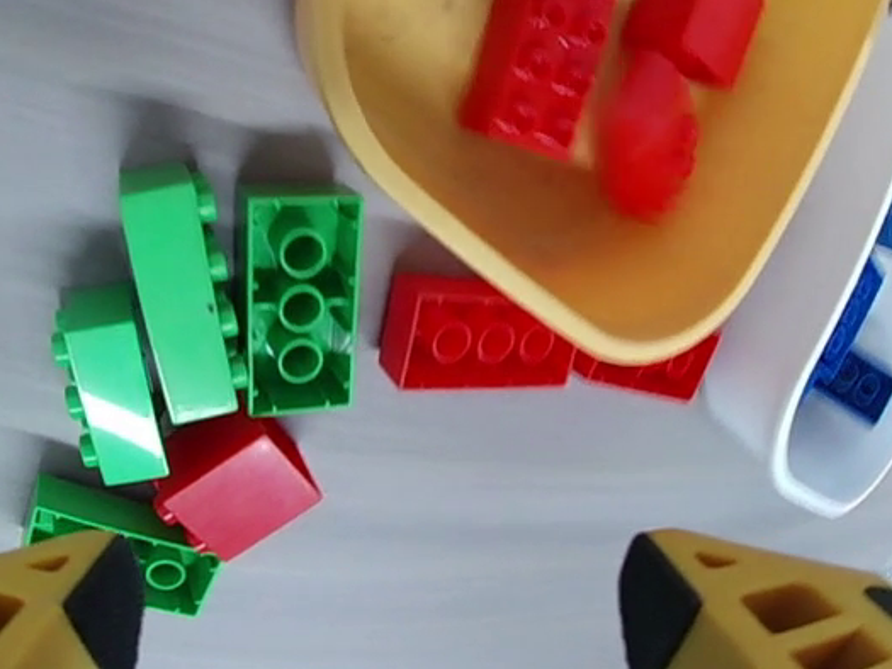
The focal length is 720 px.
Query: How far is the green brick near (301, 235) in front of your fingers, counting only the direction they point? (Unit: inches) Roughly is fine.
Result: Approx. 5 inches
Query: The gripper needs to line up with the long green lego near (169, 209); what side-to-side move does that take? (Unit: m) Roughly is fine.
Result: Left 0.05 meters
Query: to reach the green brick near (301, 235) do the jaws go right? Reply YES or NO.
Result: NO
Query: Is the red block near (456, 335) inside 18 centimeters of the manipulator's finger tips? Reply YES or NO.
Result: YES
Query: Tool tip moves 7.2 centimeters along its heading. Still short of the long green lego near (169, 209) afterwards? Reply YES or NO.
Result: YES
